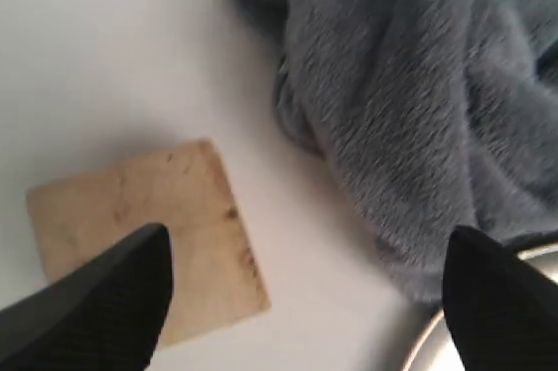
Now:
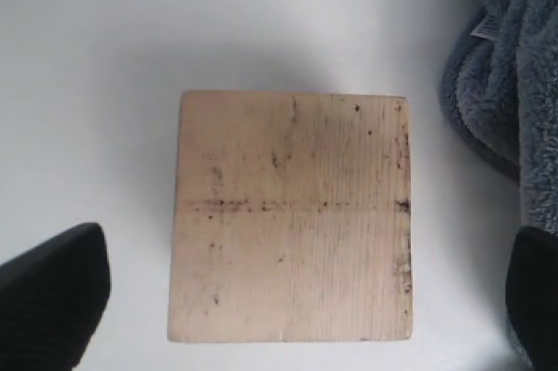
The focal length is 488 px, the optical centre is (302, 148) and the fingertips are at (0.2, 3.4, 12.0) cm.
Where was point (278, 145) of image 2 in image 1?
[115, 205]
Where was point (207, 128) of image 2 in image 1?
[53, 211]
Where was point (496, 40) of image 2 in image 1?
[286, 70]
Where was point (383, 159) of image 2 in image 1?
[202, 187]
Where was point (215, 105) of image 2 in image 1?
[55, 192]
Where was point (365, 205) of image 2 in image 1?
[199, 225]
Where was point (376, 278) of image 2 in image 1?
[227, 273]
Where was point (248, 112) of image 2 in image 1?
[83, 188]
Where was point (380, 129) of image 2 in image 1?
[192, 166]
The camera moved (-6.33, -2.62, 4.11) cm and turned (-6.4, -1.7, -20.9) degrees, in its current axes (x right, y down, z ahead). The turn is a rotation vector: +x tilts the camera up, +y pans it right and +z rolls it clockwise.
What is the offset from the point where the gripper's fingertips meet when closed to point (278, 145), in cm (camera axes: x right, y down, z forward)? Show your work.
Same point in image 1: (115, 205)
Lens distortion: small
With the camera's turn undone = (115, 205) rotated by (6.4, 1.7, 20.9) degrees = (133, 84)
Parallax in x = 133 - 278 = -145 px
Pixels from centre = 133 - 302 = -169 px
Depth = (focal length × move right - pixels from centre × move ahead) / parallax = (488 × (-6.33) - (-169) × 4.11) / (-145) = (-3089.04 - (-694.59)) / (-145) = -2394.45 / (-145) = 16.5 cm
Right of the camera = (x - centre x) × depth / focal length = (278 - 302) × 16.5 / 488 = -0.8 cm
Down from the camera = (y - centre y) × depth / focal length = (145 - 148) × 16.5 / 488 = -0.1 cm
Offset = (right, down, depth) - fingertips = (-0.8, -0.1, 16.5) - (0.2, 3.4, 12.0) = (-1.0, -3.5, 4.5) cm
Between the fingers? no
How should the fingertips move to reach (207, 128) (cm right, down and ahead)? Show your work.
Same point in image 1: (53, 211)
Lens distortion: small
With the camera's turn undone = (53, 211) rotated by (6.4, 1.7, 20.9) degrees = (74, 68)
Parallax in x = 74 - 207 = -133 px
Pixels from centre = 74 - 302 = -228 px
Depth = (focal length × move right - pixels from centre × move ahead) / parallax = (488 × (-6.33) - (-228) × 4.11) / (-133) = (-3089.04 - (-937.08)) / (-133) = -2151.96 / (-133) = 16.2 cm
Right of the camera = (x - centre x) × depth / focal length = (207 - 302) × 16.2 / 488 = -3.2 cm
Down from the camera = (y - centre y) × depth / focal length = (128 - 148) × 16.2 / 488 = -0.7 cm
Offset = (right, down, depth) - fingertips = (-3.2, -0.7, 16.2) - (0.2, 3.4, 12.0) = (-3.4, -4.1, 4.2) cm
Between the fingers? no
